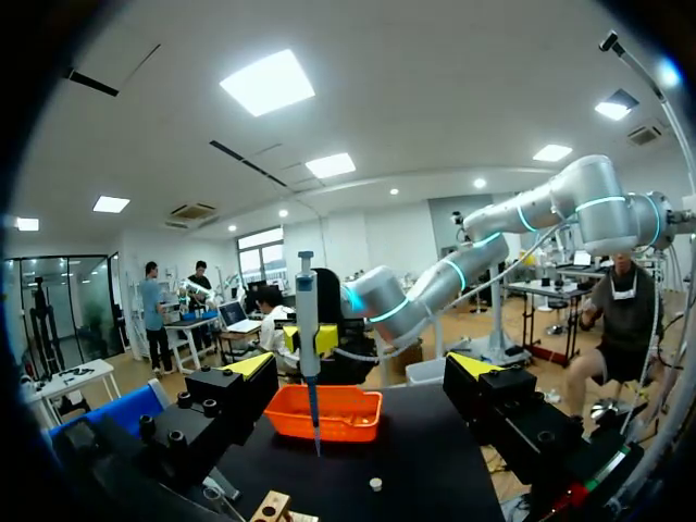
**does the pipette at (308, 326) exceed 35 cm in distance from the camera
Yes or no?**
no

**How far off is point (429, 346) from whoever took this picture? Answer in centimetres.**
The camera is 282.2 cm from point (429, 346).

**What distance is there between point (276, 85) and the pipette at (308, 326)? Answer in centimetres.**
Best guess: 184.1 cm.

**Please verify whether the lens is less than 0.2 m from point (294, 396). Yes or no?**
no

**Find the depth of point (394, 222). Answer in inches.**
That's 209.2 in.

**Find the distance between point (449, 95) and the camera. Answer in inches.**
It's about 63.3 in away.

